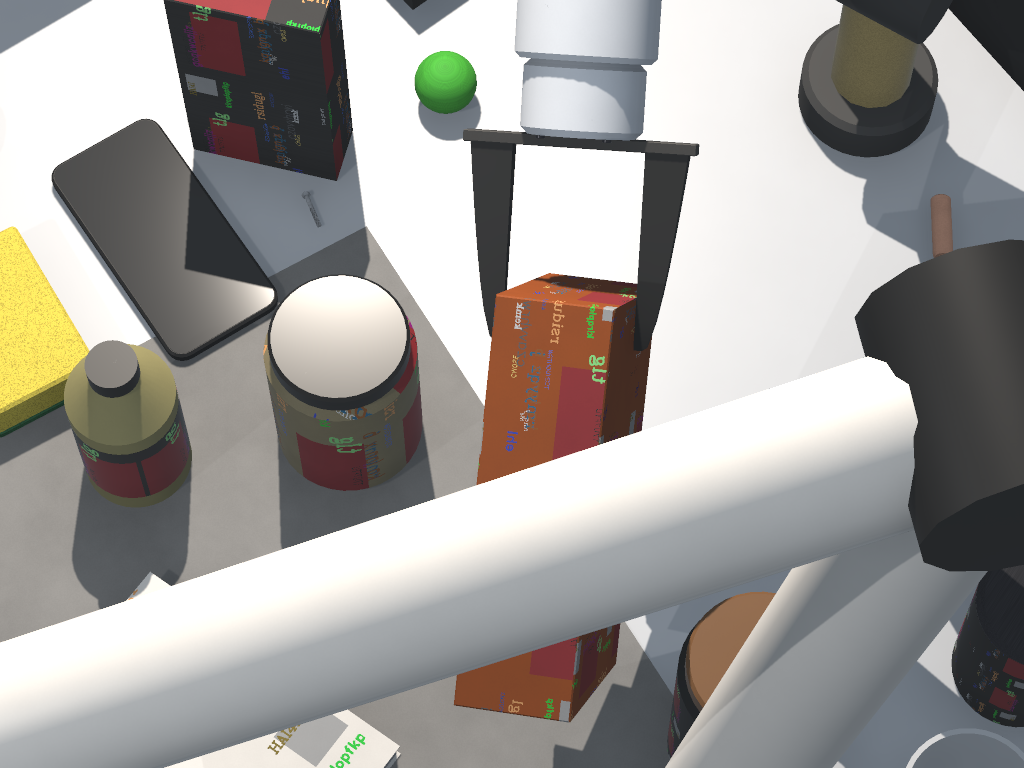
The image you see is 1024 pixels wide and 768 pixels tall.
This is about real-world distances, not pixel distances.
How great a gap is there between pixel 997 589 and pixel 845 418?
0.642 m

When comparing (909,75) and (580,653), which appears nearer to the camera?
(580,653)

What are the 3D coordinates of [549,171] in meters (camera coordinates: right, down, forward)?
(0.024, -0.135, 1.863)

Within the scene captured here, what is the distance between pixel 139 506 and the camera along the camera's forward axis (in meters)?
1.764

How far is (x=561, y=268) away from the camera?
72.21 inches

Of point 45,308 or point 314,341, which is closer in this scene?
point 314,341

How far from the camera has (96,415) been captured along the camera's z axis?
1674 mm

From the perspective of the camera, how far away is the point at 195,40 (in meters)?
1.744

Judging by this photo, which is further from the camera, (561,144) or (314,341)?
(314,341)

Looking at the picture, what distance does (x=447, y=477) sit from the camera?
5.816 ft

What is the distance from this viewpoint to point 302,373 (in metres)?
1.662

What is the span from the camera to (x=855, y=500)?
1.011m

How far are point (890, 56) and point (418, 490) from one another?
1.278ft

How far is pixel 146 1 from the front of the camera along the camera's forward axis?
191.7 centimetres

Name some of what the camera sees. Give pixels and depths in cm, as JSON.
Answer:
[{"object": "jar", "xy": [344, 382], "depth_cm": 165.9}, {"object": "bottle", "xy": [128, 424], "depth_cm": 167.6}]

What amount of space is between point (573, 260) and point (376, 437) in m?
0.208

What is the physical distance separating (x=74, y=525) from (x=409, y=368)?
237 mm

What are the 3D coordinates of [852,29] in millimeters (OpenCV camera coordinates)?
(206, -214, 1777)
